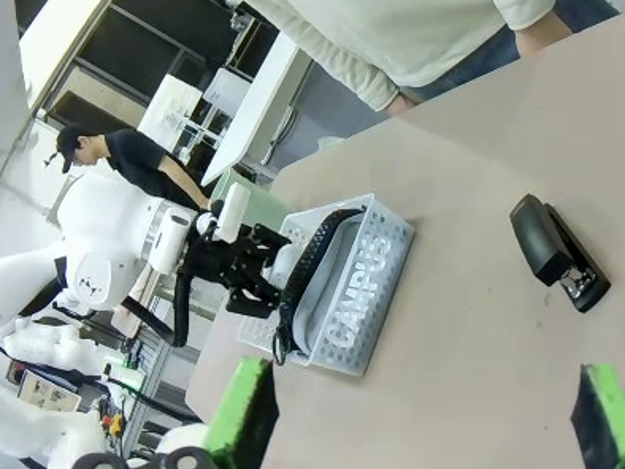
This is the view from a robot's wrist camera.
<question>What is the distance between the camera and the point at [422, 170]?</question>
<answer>about 74.8 cm</answer>
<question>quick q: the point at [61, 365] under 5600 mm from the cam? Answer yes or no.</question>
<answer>yes</answer>
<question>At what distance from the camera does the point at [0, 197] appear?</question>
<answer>about 563.4 cm</answer>
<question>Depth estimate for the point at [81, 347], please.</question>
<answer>about 236.9 cm</answer>
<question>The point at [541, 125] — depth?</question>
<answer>about 55.0 cm</answer>
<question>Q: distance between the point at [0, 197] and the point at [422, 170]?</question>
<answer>about 605.0 cm</answer>
